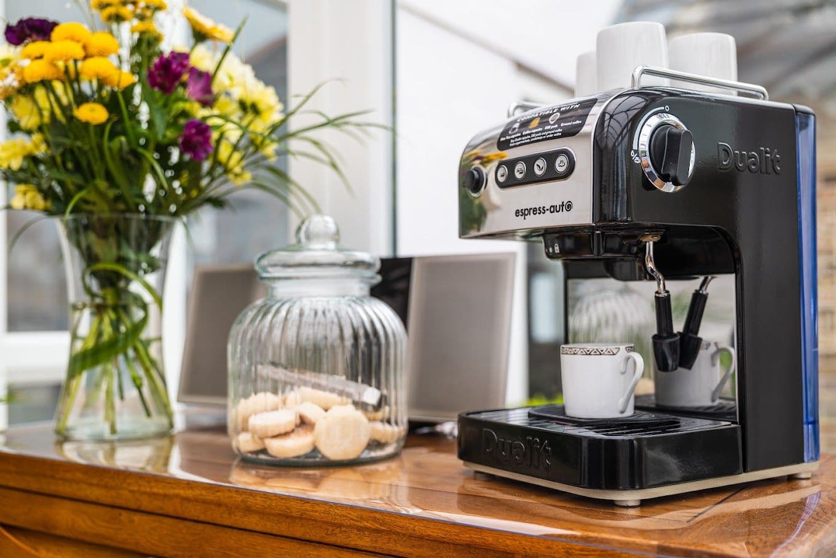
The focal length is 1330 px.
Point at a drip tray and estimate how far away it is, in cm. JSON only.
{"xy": [601, 448], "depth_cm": 94.6}
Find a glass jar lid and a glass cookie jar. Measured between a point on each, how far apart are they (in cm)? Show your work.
Glass jar lid: at (317, 255), depth ~ 118.7 cm
Glass cookie jar: at (318, 359), depth ~ 117.1 cm
Offset across the image ~ 9.2 cm
Depth offset = 118.7 - 117.1 = 1.6 cm
Total distance = sqrt(offset across the image**2 + depth offset**2) = sqrt(9.2**2 + 1.6**2) = 9.3 cm
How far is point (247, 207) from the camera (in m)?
1.760
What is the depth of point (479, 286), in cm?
131.3
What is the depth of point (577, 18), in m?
1.466
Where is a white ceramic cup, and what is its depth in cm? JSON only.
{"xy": [599, 379], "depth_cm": 102.3}
